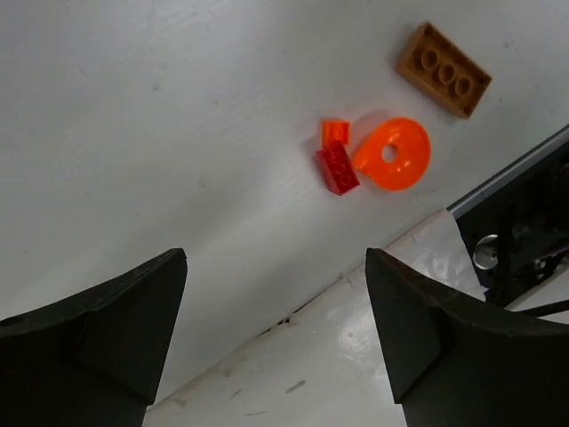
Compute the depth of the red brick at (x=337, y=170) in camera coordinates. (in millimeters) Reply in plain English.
The camera is separated from the red brick at (x=337, y=170) by 222 mm.
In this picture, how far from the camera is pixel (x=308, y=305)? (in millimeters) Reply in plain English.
The picture puts pixel (x=308, y=305) at a depth of 256 mm.
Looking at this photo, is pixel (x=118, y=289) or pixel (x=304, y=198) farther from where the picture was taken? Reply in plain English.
Given pixel (x=118, y=289) and pixel (x=304, y=198), the farther one from the lens is pixel (x=304, y=198).
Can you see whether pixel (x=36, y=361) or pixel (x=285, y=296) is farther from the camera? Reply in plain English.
Out of pixel (x=36, y=361) and pixel (x=285, y=296), the one further from the camera is pixel (x=285, y=296).
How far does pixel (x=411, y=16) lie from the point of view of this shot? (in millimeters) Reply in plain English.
The camera depth at pixel (x=411, y=16) is 222 mm.
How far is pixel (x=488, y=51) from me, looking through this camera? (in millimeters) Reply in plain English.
Along the camera's viewing axis, pixel (x=488, y=51) is 241 mm out.
